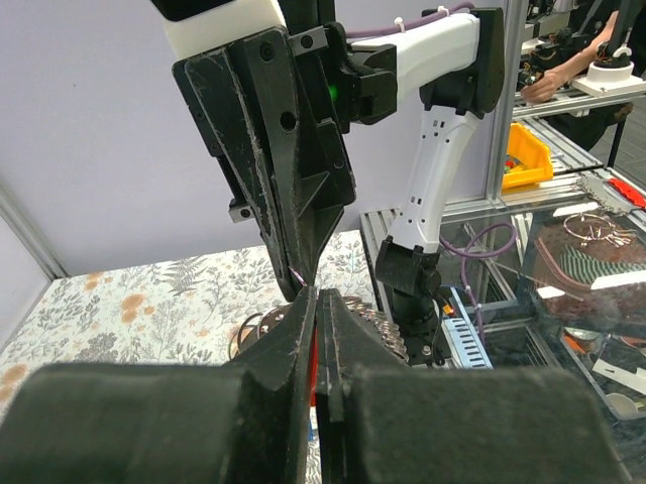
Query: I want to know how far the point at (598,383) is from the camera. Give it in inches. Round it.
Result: It's roughly 20in from the lens.
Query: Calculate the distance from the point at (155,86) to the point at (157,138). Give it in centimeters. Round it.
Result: 10cm or so.
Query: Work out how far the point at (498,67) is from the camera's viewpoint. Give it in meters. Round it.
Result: Its depth is about 0.48m.
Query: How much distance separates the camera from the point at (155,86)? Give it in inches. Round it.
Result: The point at (155,86) sits about 28in away.
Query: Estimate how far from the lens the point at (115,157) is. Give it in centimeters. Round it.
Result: That's 78cm.
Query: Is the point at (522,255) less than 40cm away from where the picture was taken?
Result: No
